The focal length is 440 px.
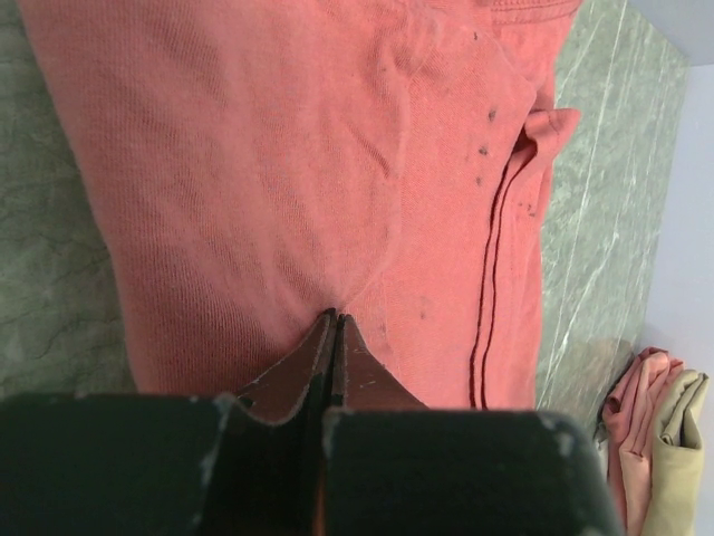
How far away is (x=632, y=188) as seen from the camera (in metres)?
0.450

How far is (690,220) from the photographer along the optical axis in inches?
24.03

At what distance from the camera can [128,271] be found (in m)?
0.093

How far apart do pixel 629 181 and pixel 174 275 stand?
48.0 cm

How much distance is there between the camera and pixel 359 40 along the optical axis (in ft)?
0.437

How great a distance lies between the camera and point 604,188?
1.237 ft

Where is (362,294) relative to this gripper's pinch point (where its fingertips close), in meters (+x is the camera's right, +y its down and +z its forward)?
(0.008, -0.009, 0.007)

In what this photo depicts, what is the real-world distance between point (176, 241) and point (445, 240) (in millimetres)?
126

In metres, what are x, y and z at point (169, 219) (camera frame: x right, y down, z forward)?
(-0.040, -0.011, 0.094)

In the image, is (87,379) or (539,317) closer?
(87,379)

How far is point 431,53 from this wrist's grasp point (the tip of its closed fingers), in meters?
0.101

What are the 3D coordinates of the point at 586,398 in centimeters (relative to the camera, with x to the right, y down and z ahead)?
(25.0, 13.8, 46.9)

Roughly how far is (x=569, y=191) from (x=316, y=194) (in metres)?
0.252

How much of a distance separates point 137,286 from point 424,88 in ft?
0.397

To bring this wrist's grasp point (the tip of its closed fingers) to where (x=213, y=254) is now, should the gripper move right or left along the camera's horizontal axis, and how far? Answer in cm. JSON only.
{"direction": "left", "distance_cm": 2.8}

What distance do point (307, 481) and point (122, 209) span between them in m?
0.065

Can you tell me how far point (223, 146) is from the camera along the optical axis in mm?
103

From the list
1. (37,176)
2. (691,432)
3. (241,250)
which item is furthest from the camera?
(691,432)

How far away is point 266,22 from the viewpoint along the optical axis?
0.106 m

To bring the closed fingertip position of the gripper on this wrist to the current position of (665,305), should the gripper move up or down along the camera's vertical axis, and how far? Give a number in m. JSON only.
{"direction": "down", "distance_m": 0.034}

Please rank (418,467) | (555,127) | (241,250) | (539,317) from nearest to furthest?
(418,467), (241,250), (555,127), (539,317)

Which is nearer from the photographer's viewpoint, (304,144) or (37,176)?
(37,176)

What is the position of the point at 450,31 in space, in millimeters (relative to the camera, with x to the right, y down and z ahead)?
(35, -88, 159)

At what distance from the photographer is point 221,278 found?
0.348ft

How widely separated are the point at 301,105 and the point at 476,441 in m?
0.109

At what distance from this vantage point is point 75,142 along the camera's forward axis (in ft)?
0.275

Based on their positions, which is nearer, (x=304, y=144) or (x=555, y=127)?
(x=304, y=144)
